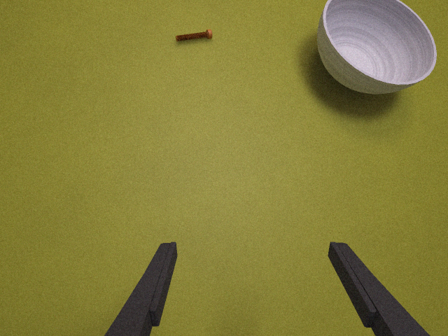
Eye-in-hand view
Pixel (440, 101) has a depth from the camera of 31.2 cm.
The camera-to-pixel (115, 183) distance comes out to 21.5 cm.
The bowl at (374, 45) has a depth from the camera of 31.0 cm.
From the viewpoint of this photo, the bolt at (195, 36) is 27.4 cm away.
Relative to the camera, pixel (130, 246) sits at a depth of 20.1 cm.
